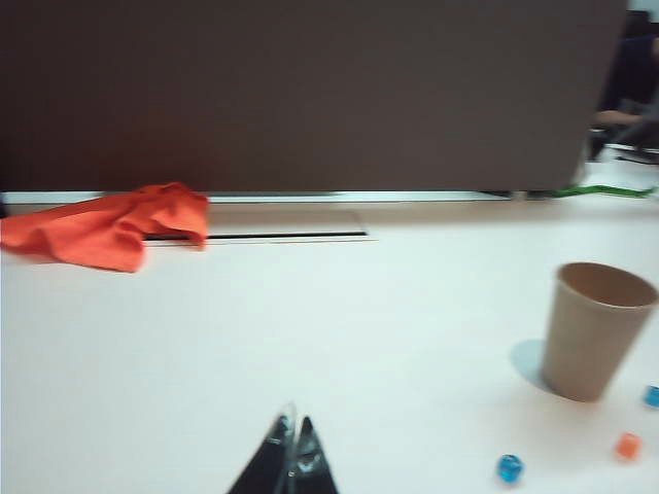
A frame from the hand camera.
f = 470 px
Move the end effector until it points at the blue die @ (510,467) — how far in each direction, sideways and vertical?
115 millimeters to the right, 182 millimeters down.
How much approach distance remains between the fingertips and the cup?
202 millimeters.
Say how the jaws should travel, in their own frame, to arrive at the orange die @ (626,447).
203 millimeters to the right, 193 millimeters down, 150 millimeters forward.
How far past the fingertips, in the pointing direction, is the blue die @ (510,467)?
126 millimeters.
